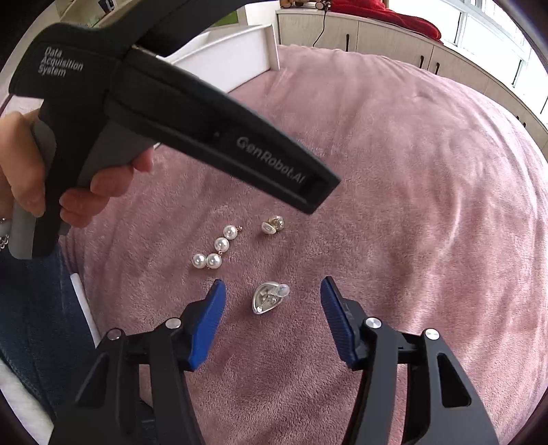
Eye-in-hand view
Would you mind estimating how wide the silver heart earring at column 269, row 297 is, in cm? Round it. roughly 2 cm
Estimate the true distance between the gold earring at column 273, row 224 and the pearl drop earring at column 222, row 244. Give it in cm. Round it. roughly 4 cm
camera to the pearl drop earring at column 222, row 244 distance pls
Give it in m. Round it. roughly 0.16 m
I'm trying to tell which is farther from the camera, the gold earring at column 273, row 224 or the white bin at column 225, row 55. the white bin
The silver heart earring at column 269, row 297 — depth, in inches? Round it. roughly 5 in
